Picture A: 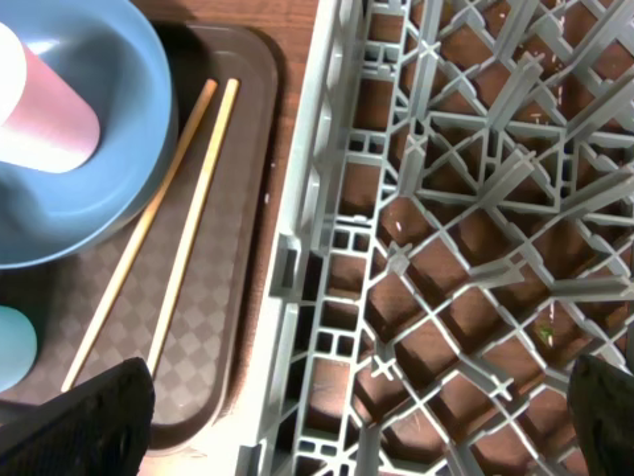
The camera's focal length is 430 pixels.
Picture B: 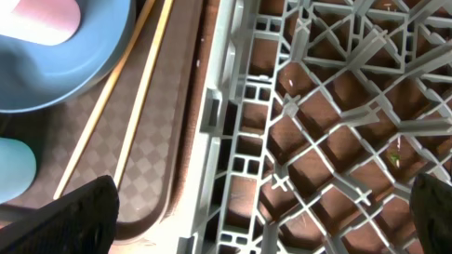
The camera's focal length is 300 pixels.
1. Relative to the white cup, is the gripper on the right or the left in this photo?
right
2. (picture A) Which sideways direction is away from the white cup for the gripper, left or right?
right
